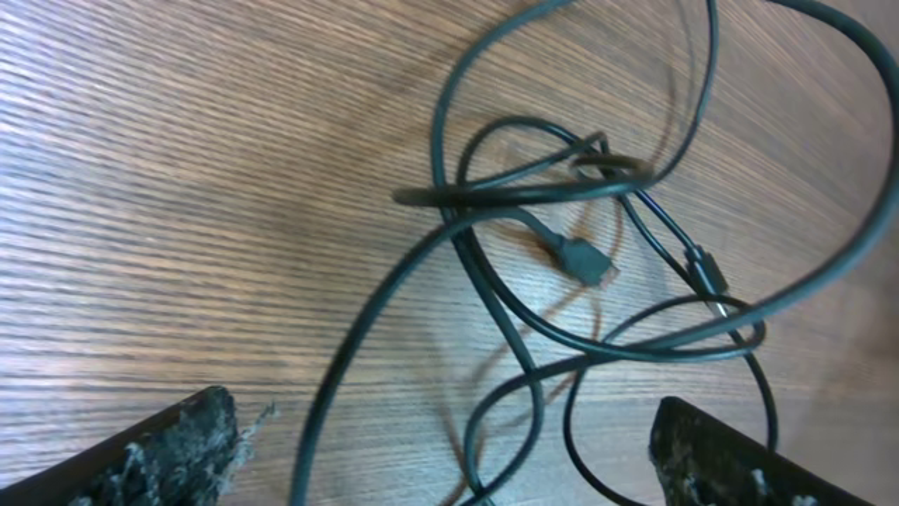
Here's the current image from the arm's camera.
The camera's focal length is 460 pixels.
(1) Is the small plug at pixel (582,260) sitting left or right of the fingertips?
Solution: My answer: right.
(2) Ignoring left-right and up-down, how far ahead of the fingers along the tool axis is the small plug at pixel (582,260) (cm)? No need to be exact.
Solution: 10 cm.
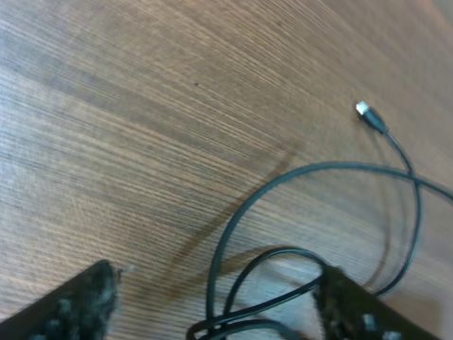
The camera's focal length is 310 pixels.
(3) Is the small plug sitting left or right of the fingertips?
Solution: My answer: right.
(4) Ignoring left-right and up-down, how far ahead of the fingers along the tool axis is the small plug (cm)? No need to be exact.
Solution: 15 cm.
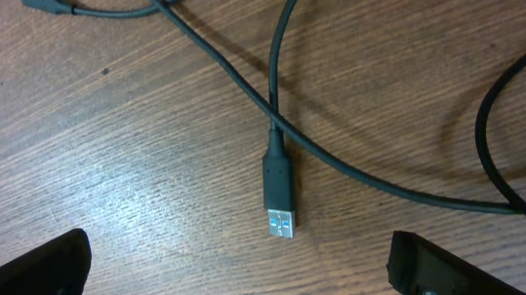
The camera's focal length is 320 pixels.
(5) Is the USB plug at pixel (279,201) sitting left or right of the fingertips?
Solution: My answer: right.
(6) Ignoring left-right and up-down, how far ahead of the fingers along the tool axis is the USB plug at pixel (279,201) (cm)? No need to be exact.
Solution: 5 cm.
